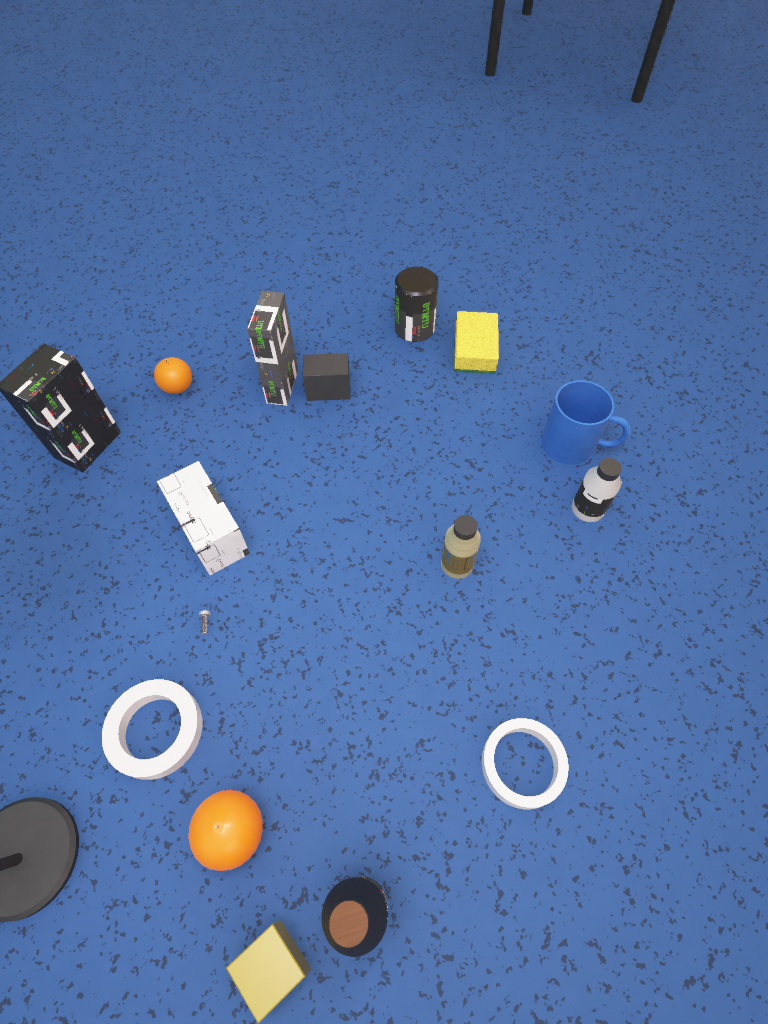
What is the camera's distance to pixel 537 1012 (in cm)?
62.3

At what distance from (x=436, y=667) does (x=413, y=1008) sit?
1.165ft

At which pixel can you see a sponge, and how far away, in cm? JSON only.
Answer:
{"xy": [476, 342], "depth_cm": 105.2}

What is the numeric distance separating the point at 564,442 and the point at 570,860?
0.56 meters

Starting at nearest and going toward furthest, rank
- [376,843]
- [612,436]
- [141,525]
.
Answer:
[376,843], [141,525], [612,436]

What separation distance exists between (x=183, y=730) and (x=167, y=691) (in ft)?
0.18

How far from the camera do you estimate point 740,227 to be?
126.7 cm

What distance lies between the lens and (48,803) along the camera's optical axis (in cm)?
71.0

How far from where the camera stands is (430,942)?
654 mm

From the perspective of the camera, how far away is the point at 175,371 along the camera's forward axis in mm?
1005

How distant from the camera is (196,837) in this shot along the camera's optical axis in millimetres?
647

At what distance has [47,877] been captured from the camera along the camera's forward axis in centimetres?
67.1

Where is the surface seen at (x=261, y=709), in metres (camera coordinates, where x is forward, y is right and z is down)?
(0.779, -0.156, 0.252)

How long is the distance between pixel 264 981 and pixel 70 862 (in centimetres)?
25.9

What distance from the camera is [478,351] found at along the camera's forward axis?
1.04 meters

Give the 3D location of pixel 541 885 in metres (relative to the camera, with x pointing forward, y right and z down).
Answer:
(0.679, 0.176, 0.416)

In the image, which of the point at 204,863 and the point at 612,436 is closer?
the point at 204,863

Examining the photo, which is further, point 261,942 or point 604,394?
point 604,394
